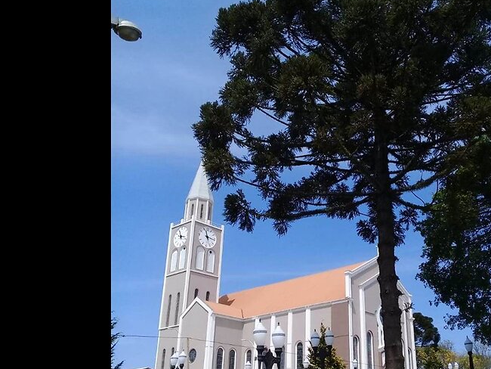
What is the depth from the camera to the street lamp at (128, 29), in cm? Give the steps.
Edges: (111, 26), (142, 35)
True size across the view: about 33.3 cm
Apparent size = sqrt((142 - 111)^2 + (35 - 26)^2) = 32 px
Focal length: about 560 px
Distance = focal length * true size / apparent size = 560 * 33.3 / 32 = 582.8 cm
